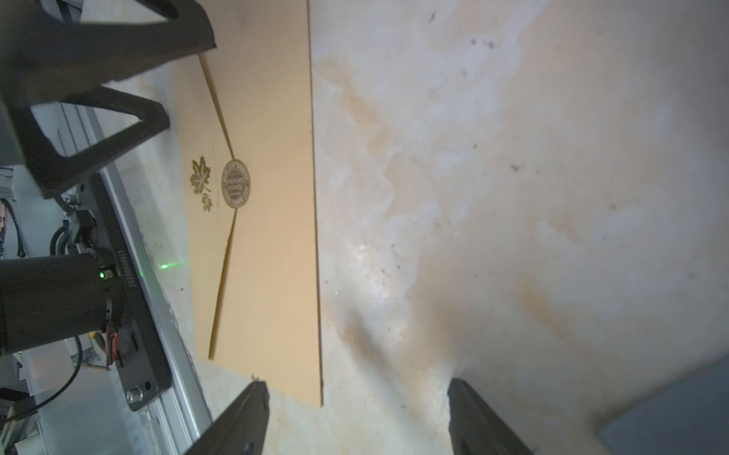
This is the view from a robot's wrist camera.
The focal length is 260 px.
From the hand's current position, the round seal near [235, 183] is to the left.
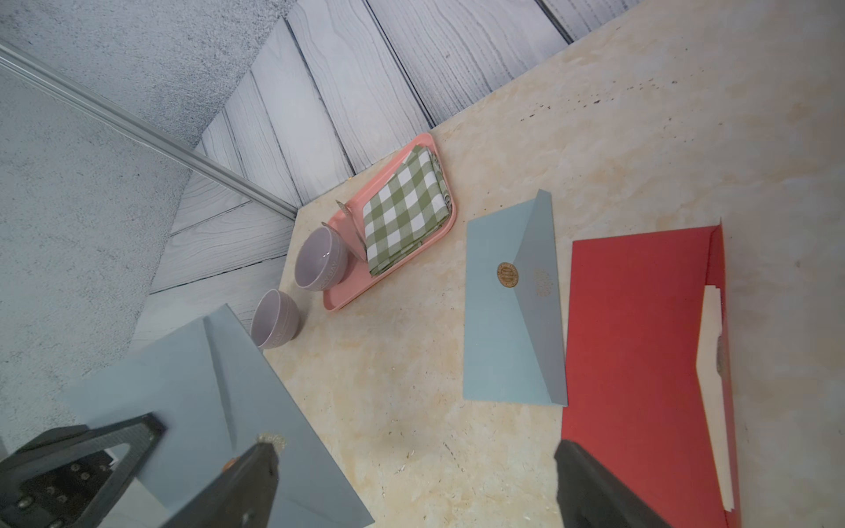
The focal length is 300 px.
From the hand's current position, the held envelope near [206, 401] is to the left.
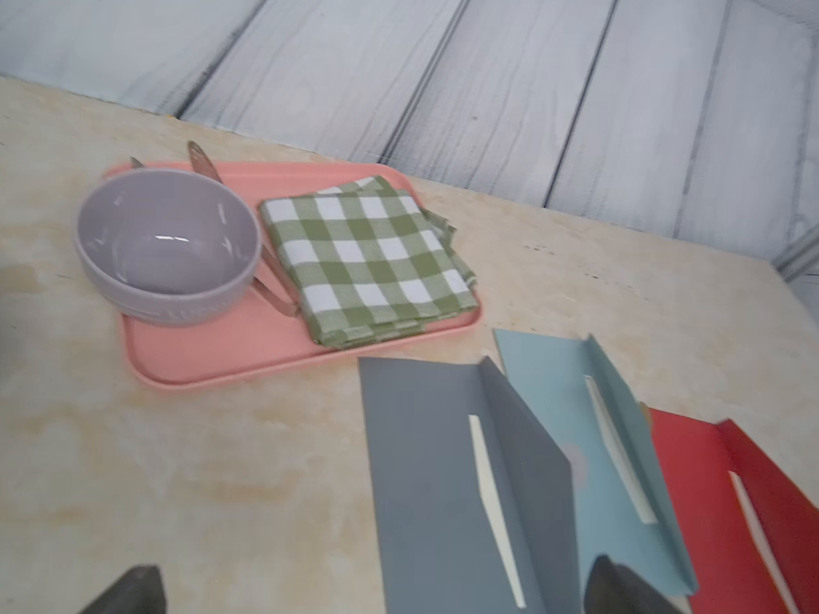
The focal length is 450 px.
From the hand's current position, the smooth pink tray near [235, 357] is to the left.
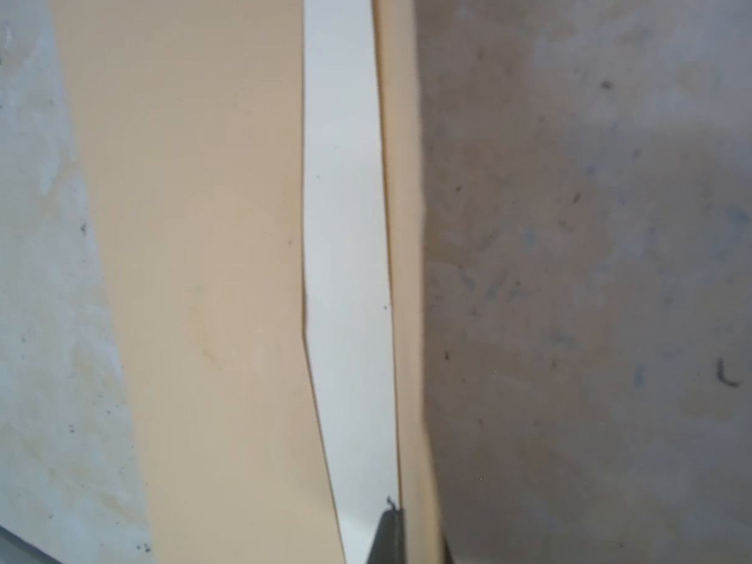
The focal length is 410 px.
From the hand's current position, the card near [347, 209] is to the left.
